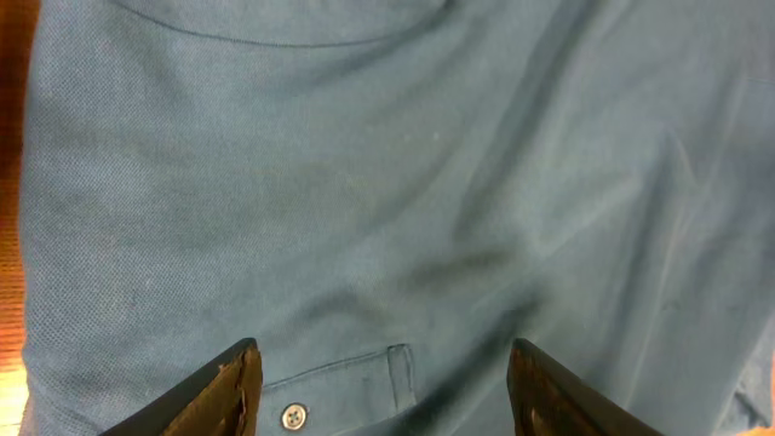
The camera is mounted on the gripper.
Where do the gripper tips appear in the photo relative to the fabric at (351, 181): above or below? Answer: Below
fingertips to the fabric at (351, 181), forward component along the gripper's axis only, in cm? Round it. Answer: Approx. 13 cm
